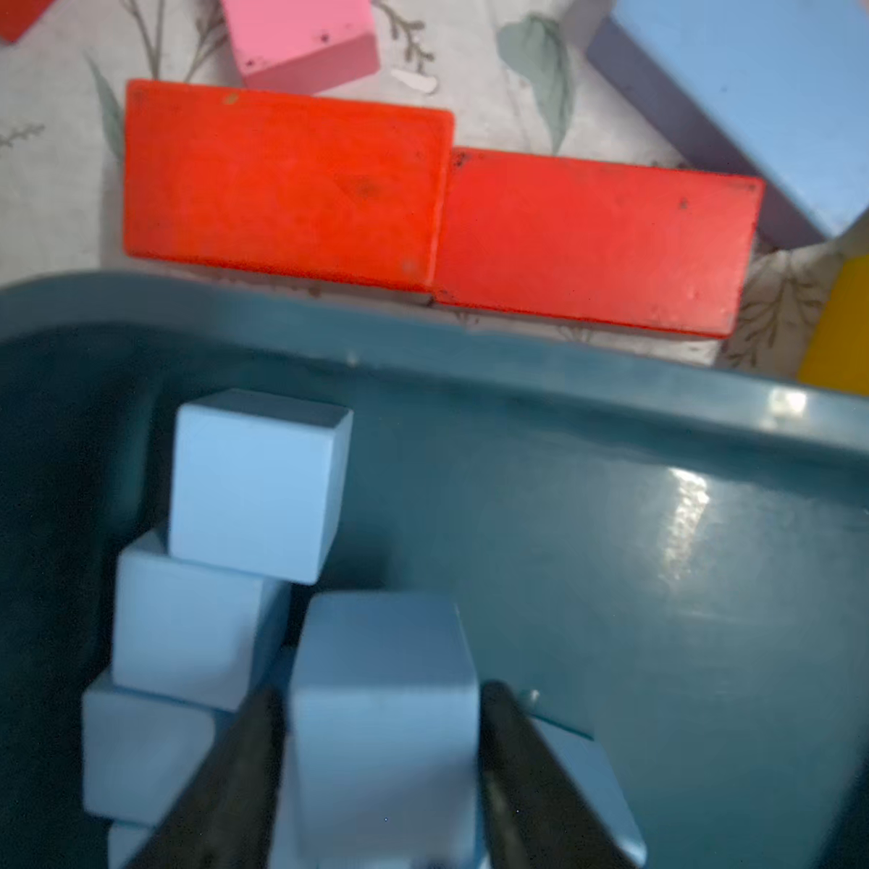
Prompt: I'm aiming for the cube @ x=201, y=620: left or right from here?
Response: Left

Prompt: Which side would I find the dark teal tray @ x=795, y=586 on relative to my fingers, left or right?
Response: Right

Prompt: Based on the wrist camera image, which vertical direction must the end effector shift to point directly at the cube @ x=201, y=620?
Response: Up

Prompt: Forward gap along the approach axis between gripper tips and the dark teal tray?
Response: Roughly 0.9 inches

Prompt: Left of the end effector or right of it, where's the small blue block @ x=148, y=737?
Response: Left

